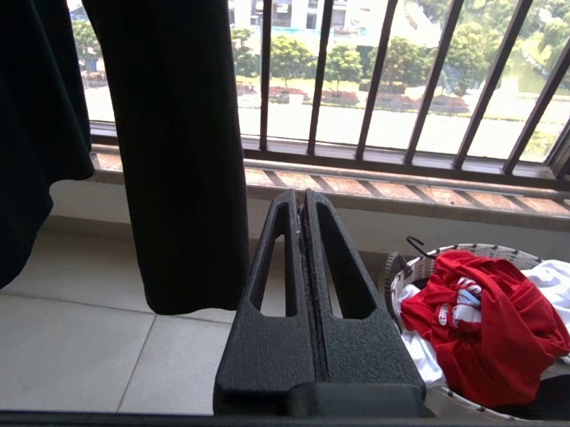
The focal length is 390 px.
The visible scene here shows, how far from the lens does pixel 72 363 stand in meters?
0.910

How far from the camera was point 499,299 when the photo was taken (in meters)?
0.571

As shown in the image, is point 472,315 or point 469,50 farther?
point 469,50

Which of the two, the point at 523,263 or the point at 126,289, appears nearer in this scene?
the point at 523,263

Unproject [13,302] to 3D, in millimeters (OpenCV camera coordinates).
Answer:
(-736, 241, 1002)

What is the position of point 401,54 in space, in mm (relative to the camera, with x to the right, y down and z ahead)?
(263, -360, 889)

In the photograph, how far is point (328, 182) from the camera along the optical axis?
1.021 m

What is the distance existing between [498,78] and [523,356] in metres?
0.622

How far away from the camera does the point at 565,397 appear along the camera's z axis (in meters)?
0.610

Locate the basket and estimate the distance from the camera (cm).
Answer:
[478, 248], 79.2 cm

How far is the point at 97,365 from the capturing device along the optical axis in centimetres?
91.4

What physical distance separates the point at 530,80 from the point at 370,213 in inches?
18.39

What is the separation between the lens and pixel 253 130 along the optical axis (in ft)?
3.439

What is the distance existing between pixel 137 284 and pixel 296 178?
536mm

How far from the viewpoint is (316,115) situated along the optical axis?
3.195ft

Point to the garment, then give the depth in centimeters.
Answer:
[484, 333], 57.0 centimeters

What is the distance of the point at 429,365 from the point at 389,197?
48.9 cm

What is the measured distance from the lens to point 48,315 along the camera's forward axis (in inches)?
38.77
